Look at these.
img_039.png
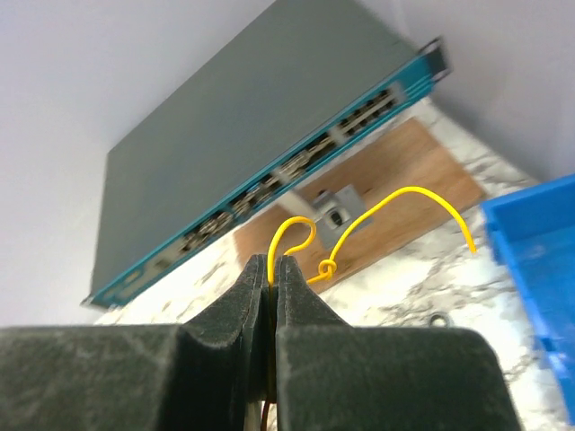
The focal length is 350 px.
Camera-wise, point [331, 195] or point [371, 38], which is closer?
Point [371, 38]
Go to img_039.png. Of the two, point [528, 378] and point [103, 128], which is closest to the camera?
Point [528, 378]
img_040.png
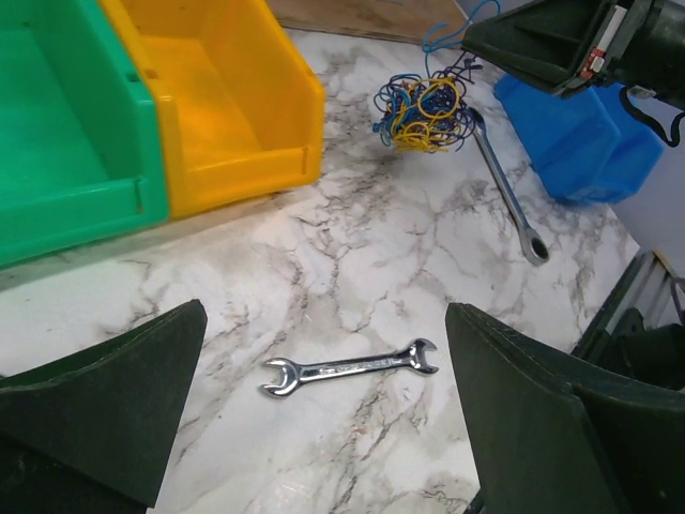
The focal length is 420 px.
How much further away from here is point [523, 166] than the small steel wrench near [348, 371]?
About 29.8 centimetres
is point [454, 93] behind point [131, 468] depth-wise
Yes
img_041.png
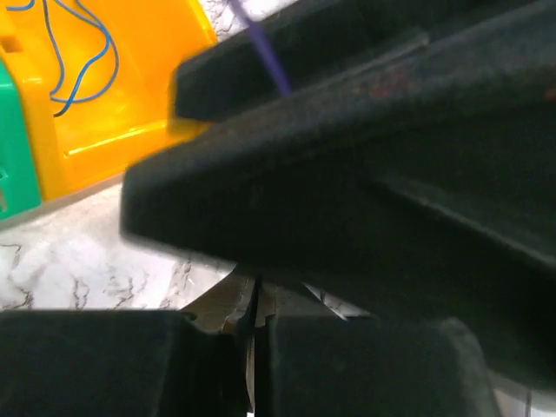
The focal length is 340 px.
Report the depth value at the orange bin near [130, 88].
About 24.8 centimetres
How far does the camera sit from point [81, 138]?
About 21.6 centimetres
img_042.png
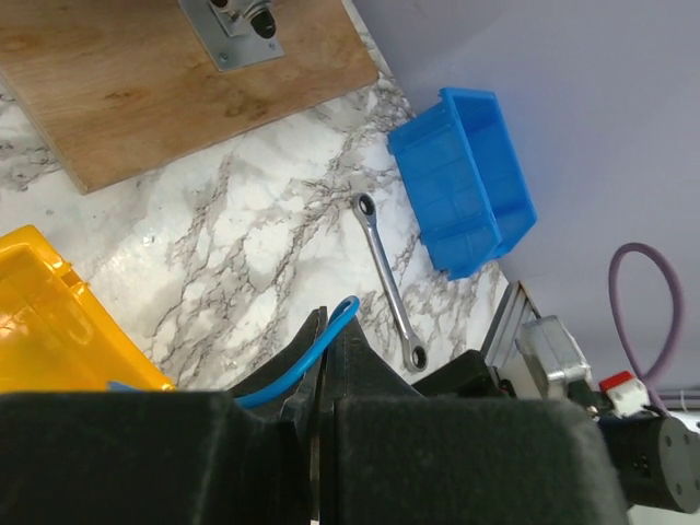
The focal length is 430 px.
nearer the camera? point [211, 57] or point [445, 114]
Point [211, 57]
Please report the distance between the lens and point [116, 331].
About 24.1 centimetres
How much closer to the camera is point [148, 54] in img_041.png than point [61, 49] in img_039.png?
23.5 centimetres
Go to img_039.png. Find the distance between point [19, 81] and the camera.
About 48.5 centimetres
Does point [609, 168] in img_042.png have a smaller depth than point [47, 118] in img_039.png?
No
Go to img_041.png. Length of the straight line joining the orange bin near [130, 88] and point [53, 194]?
About 11.2 centimetres
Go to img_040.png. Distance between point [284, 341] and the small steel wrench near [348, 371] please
About 5.0 centimetres
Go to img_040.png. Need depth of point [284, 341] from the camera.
About 27.8 centimetres
